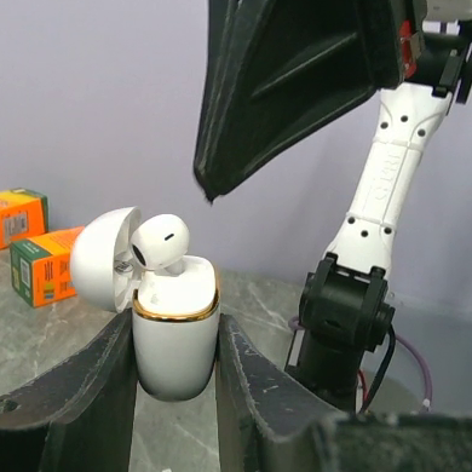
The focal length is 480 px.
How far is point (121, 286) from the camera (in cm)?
13.4
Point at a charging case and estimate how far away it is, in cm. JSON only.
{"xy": [174, 310], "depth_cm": 11.5}
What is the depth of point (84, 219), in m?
0.90
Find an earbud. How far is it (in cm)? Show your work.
Pixel: (161, 239)
Edges: (131, 244), (188, 244)
Size in the image = 188 - 131 = 57 px
Actual size ≈ 1.7 cm
Distance from the camera = focal length · actual size / size in the image = 480 · 1.7 / 57 = 14.3 cm
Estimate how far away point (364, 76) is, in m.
0.18
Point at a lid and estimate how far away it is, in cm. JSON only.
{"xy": [105, 274], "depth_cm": 12.9}
